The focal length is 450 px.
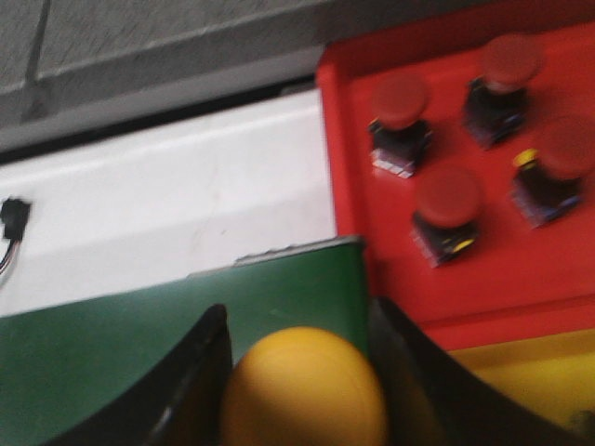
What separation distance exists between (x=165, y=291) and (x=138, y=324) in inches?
0.97

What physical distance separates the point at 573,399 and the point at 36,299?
393 millimetres

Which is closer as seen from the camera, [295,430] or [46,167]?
[295,430]

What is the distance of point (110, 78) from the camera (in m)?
0.355

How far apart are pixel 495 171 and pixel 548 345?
124 mm

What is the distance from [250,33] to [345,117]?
0.312ft

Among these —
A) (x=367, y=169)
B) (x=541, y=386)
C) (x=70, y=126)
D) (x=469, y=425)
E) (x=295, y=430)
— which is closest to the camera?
(x=469, y=425)

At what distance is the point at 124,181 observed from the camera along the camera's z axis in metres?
0.410

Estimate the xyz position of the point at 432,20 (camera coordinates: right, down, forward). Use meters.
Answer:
(0.097, -0.142, 0.337)

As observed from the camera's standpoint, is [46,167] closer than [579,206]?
No

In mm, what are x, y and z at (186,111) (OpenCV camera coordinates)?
(-105, -95, 422)

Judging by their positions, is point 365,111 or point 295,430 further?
point 365,111

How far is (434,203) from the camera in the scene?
25.6 centimetres

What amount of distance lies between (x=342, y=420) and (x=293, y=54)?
0.321m

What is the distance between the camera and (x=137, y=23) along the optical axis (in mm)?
344

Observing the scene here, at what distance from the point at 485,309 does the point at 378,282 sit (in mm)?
71

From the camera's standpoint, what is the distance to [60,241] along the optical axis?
0.400 meters

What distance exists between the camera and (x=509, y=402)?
7.0 cm

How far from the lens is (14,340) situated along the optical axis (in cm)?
29.0

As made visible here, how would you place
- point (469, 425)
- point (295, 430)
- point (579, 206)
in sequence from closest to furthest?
point (469, 425), point (295, 430), point (579, 206)

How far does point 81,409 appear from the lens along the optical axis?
26.5 cm

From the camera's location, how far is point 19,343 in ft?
0.947

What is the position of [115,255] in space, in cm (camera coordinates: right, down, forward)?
(-15.4, 3.5, 38.1)
